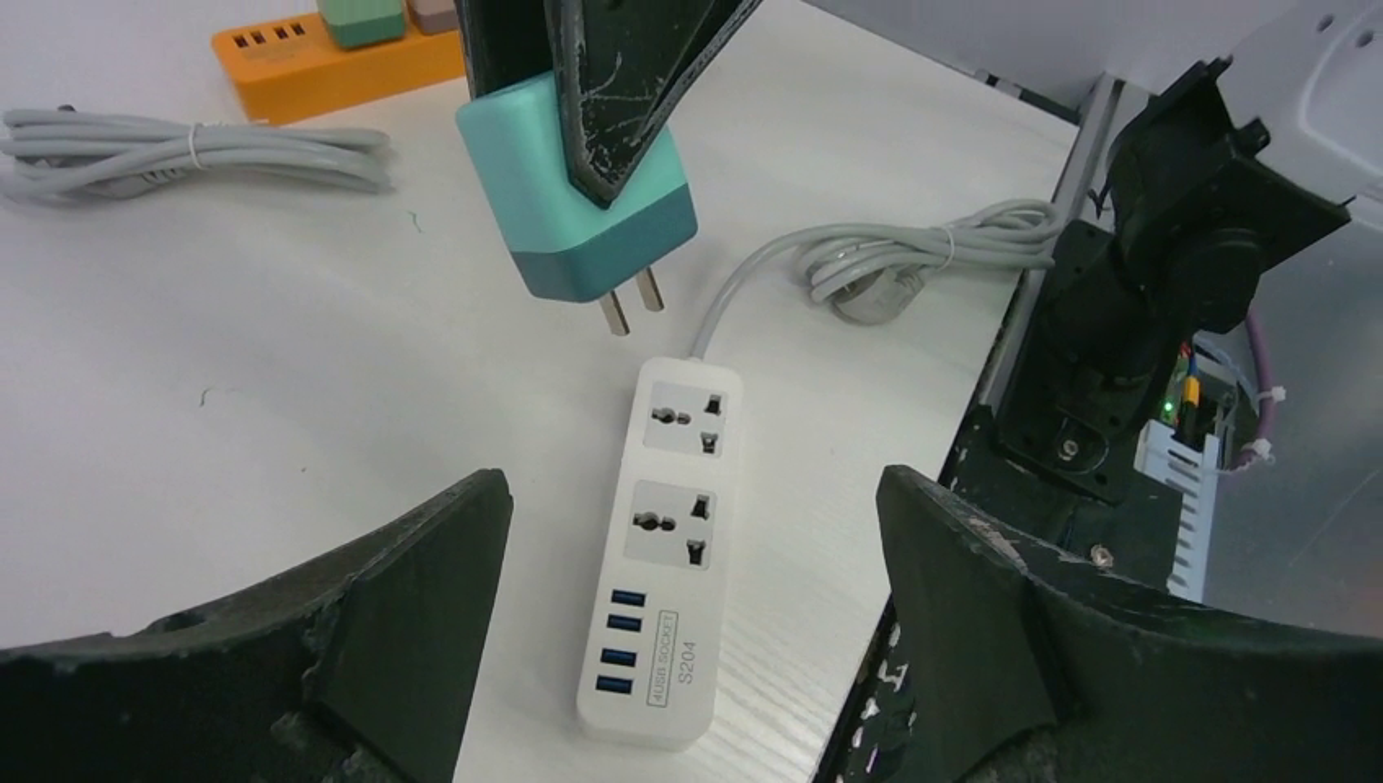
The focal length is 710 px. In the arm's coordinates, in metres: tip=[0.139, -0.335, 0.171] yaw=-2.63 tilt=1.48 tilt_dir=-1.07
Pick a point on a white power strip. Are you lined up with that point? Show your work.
White power strip: at (646, 694)
Where the gripper would land if it went straight down: (647, 644)
Offset right in the picture ≈ 0.001 m
Offset up in the picture ≈ -0.017 m
Picture right, in the arm's axes = (cos(yaw), sin(yaw)) = (cos(-2.63), sin(-2.63)) = (-0.872, -0.490)
Picture up, in the arm's axes = (-sin(yaw), cos(yaw)) = (0.490, -0.872)
Move = offset right × picture right + offset up × picture up = 0.001 × (-0.872, -0.490) + (-0.017) × (0.490, -0.872) = (-0.009, 0.014) m
Target = tip + move = (0.139, -0.335) + (-0.009, 0.014) = (0.130, -0.321) m
Distance to move = √((-0.009)² + 0.014²) = 0.017 m
Lined up (within 0.02 m)? 0.017 < 0.02, so yes
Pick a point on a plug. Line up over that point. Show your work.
Plug: at (583, 245)
Where the gripper would land if it went straight down: (647, 644)
Offset right in the picture ≈ -0.026 m
Offset up in the picture ≈ 0.041 m
Picture right, in the arm's axes = (cos(yaw), sin(yaw)) = (cos(-2.63), sin(-2.63)) = (-0.872, -0.490)
Picture up, in the arm's axes = (-sin(yaw), cos(yaw)) = (0.490, -0.872)
Move = offset right × picture right + offset up × picture up = -0.026 × (-0.872, -0.490) + 0.041 × (0.490, -0.872) = (0.043, -0.023) m
Target = tip + move = (0.139, -0.335) + (0.043, -0.023) = (0.182, -0.358) m
Distance to move = √(0.043² + (-0.023)²) = 0.049 m
Lined up to begin with (within 0.02 m)? 0.049 ≥ 0.02, so no
